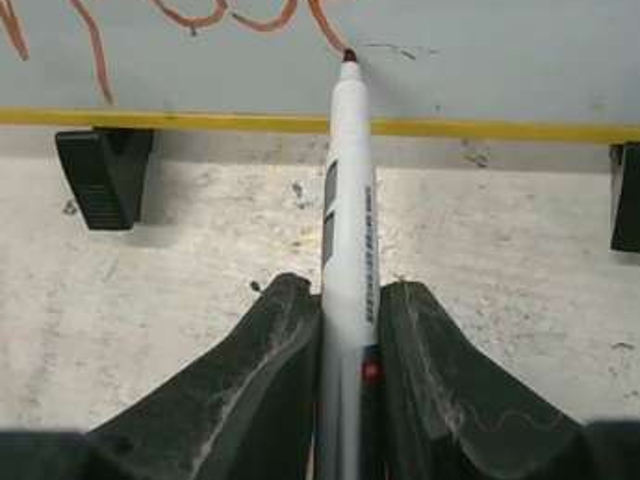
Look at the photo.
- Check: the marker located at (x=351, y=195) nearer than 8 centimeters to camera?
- No
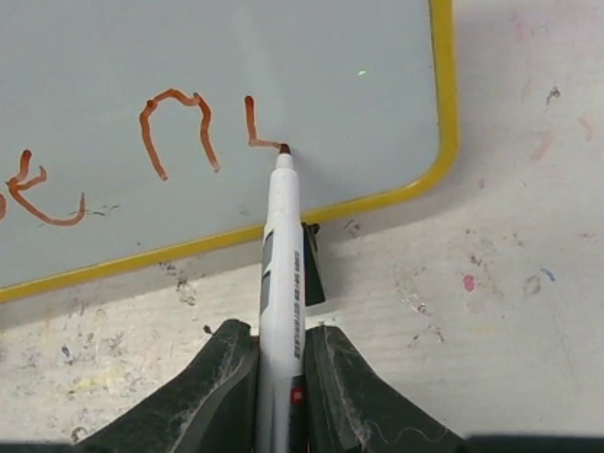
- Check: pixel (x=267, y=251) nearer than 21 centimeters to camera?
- Yes
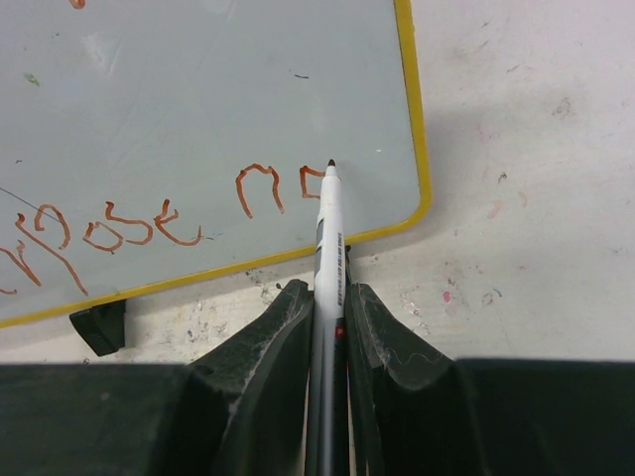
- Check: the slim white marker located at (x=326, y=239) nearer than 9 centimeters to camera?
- No
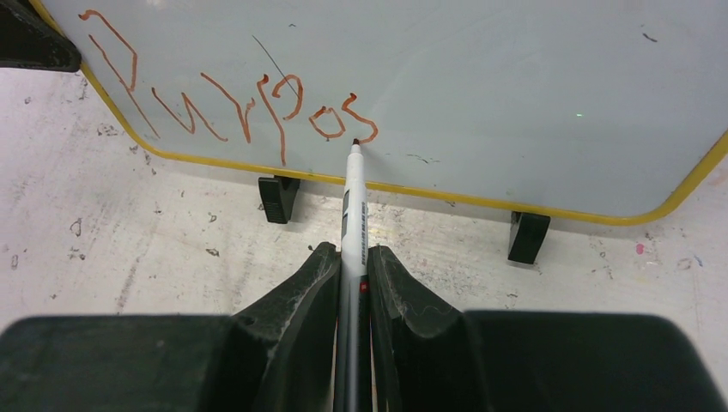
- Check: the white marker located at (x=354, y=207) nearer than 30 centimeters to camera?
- Yes
